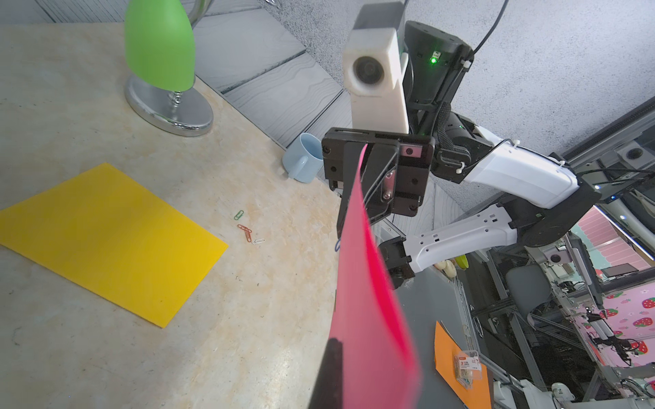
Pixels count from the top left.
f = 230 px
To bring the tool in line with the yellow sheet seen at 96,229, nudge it left.
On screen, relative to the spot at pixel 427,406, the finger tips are higher.
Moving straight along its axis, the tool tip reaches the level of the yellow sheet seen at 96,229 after 19.5 cm.
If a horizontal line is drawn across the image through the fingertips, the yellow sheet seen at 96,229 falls above it.
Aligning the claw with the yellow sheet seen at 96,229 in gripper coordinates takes 30.9 cm left and 5.8 cm down.
